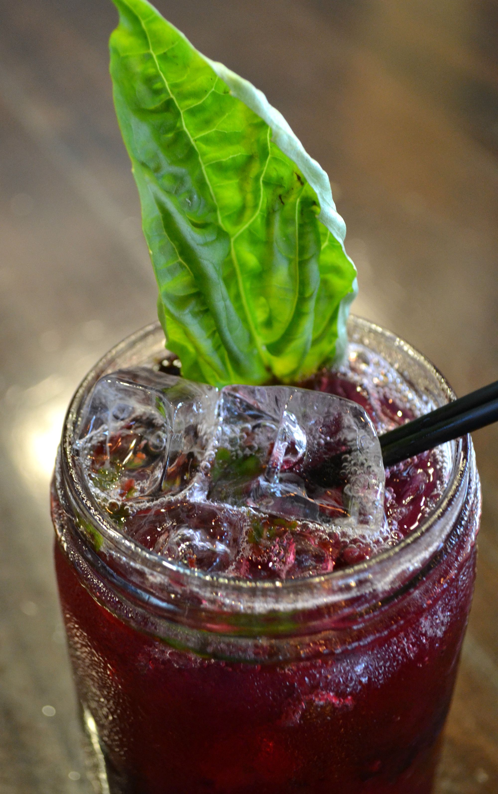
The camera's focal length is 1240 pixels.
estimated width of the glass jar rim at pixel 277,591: 6 centimetres.
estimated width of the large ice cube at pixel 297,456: 3 centimetres.
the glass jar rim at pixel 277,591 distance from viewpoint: 20 centimetres.
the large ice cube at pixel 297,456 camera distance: 23 centimetres.
